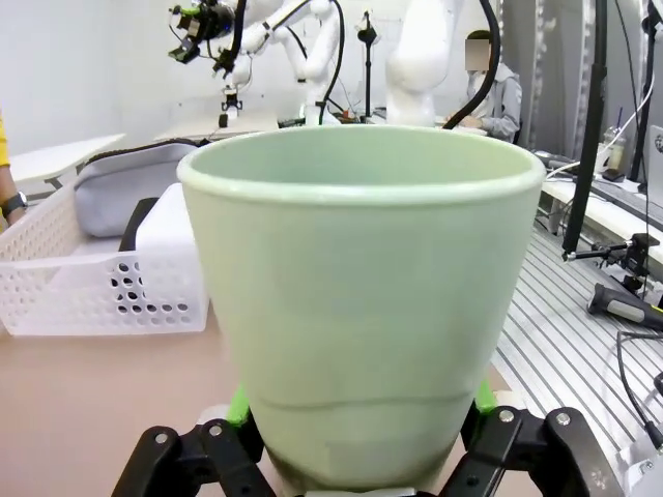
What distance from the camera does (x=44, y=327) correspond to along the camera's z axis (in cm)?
23.9

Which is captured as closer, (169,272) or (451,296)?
(451,296)

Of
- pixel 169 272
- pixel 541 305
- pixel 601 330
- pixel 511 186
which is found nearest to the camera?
pixel 511 186

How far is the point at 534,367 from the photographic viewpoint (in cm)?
43.7

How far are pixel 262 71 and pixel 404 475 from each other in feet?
10.91

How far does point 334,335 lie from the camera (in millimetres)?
66

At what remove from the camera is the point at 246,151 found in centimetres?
9.9

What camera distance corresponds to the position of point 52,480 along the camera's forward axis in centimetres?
13.9

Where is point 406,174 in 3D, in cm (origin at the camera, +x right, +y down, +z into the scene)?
(2.2, -2.9, 11.5)

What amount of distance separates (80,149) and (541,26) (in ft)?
12.12

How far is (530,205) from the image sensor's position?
0.207 ft

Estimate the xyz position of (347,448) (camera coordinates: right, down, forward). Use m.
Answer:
(0.002, 0.046, 0.086)

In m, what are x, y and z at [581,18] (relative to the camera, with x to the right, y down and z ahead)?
(2.000, -2.040, 2.114)

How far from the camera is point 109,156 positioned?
37.7 cm

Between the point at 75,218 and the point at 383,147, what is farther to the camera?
the point at 75,218

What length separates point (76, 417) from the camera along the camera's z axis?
0.598 ft

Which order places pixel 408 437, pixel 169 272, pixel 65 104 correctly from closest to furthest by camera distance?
1. pixel 408 437
2. pixel 169 272
3. pixel 65 104

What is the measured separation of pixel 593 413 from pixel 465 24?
388.8 centimetres

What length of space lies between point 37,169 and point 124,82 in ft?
8.16

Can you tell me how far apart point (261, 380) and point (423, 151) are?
0.265 ft

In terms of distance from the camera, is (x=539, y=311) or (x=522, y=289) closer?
(x=539, y=311)

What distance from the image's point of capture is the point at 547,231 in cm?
82.0

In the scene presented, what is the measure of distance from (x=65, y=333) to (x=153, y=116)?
11.190 feet
